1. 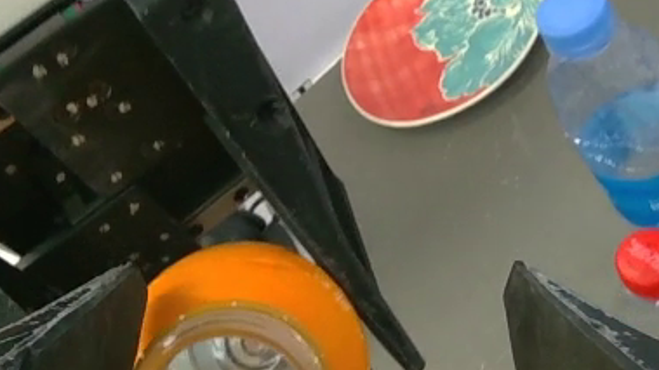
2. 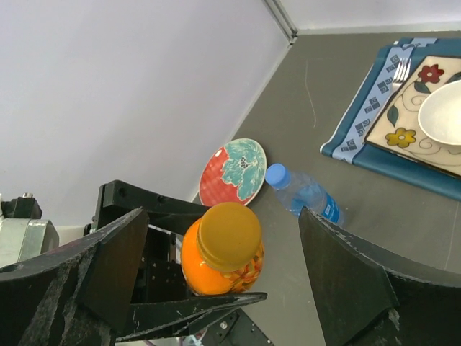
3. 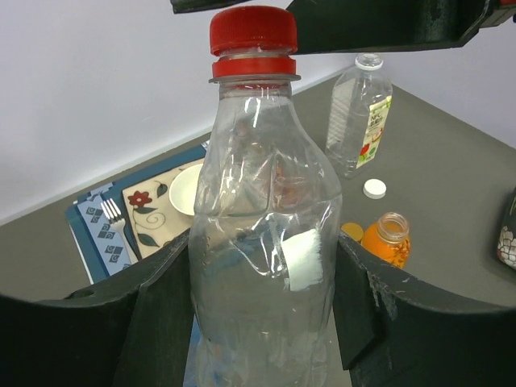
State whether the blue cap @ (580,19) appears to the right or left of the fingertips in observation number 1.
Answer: right
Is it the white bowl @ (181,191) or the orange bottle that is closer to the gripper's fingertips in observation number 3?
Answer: the orange bottle
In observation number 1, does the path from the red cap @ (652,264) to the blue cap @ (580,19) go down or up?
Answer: up
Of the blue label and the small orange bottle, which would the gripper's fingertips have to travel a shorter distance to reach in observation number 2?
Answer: the small orange bottle
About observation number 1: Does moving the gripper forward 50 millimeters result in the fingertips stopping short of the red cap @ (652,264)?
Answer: yes
